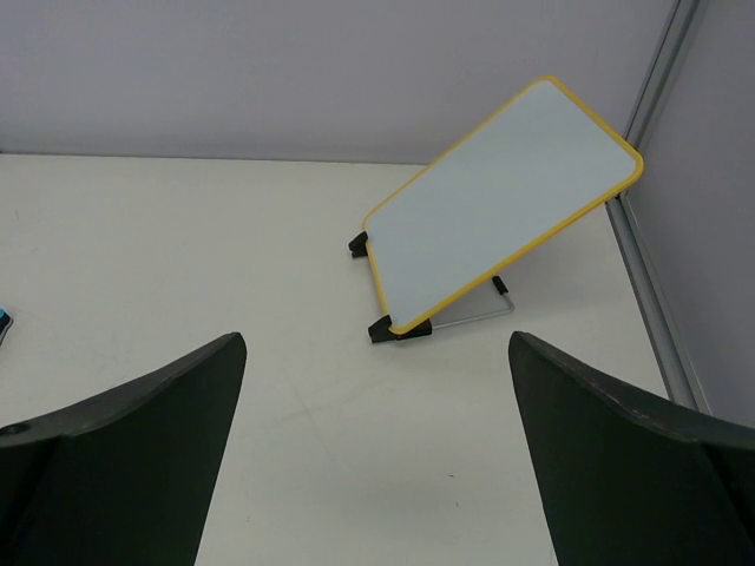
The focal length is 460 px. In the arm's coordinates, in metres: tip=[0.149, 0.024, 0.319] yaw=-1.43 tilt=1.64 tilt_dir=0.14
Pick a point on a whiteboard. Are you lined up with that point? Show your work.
Whiteboard: pixel (501, 201)
Where the gripper would land, going straight down: below the image
Gap right in the image ~ 0.121 m
Gap up in the image ~ 0.308 m
Image right, in the arm's axes = (cos(yaw), sin(yaw)) = (cos(-1.43), sin(-1.43)) = (0.140, -0.990)
Image up, in the arm's axes = (-sin(yaw), cos(yaw)) = (0.990, 0.140)
Move = gap right * image right + gap up * image up = 0.121 * (0.140, -0.990) + 0.308 * (0.990, 0.140) = (0.322, -0.077) m
Target = tip + move = (0.149, 0.024) + (0.322, -0.077) = (0.471, -0.053) m
Distance to move = sqrt(0.322**2 + (-0.077)**2) = 0.331 m
Lined up (within 0.02 m)? 0.331 >= 0.02, so no
